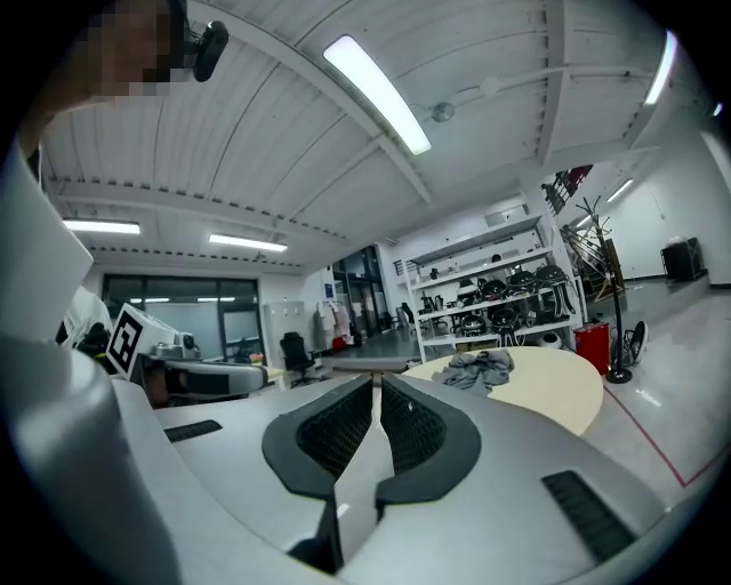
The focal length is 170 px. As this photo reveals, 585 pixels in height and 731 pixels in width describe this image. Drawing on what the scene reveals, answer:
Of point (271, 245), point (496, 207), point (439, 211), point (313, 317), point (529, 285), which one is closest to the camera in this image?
point (529, 285)

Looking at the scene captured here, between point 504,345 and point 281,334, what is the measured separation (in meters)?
3.96

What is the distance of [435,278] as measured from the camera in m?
2.36

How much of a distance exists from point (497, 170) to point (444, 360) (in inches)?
114.56

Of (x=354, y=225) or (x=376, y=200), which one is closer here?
(x=376, y=200)

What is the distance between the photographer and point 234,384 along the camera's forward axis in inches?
4.73

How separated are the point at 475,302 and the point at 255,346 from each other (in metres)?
4.58

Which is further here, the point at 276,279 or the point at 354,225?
the point at 276,279

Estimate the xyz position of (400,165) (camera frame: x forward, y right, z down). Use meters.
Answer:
(1.653, 0.315, -1.419)

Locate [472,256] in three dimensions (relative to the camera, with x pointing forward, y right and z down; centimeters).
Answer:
(634.3, 407.4, -144.3)

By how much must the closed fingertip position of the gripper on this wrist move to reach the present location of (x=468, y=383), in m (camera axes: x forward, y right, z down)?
(0.542, 0.434, 0.351)

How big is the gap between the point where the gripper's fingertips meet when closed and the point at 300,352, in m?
3.83

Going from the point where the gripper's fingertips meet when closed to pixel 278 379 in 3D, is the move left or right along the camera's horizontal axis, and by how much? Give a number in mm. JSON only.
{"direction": "left", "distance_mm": 982}

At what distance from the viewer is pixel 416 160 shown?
1.83 meters

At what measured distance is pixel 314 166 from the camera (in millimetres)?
1654

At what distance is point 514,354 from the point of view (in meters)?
0.80

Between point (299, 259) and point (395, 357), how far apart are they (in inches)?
131.42

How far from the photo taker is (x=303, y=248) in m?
3.69

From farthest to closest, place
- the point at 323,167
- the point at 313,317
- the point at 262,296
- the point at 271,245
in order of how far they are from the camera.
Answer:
the point at 313,317 > the point at 262,296 > the point at 271,245 > the point at 323,167

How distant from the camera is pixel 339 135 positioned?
1336 millimetres

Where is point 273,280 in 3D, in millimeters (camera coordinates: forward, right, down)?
(4081, -2548, -296)

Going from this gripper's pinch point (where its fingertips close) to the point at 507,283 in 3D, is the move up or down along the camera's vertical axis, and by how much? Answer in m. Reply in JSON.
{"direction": "up", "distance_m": 0.148}

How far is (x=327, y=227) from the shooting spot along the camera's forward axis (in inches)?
120.28

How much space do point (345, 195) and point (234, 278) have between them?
338.8cm

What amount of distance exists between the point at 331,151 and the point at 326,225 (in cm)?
153.4

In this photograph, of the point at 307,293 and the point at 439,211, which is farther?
the point at 307,293

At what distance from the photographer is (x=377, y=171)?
1.95m
